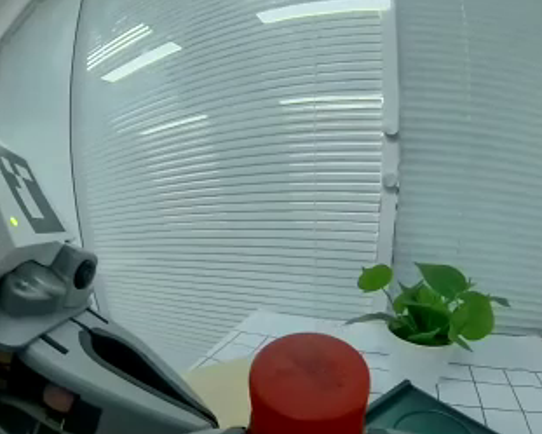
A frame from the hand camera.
Which of the red cap @ (309, 431) and pixel (269, 190) is at the greater distance from the camera? Reply in plain English.
Of the red cap @ (309, 431) and pixel (269, 190), the more remote from the camera is pixel (269, 190).
Which is nearer in depth, pixel (126, 314) or pixel (133, 373)? Reply in plain English.
Of pixel (126, 314) and pixel (133, 373), the camera is closer to pixel (133, 373).
Estimate depth: pixel (305, 413). I need it in centimetres. No need to be exact. Reply in plain English.
The distance between the lens and pixel (305, 413) is 6 centimeters.
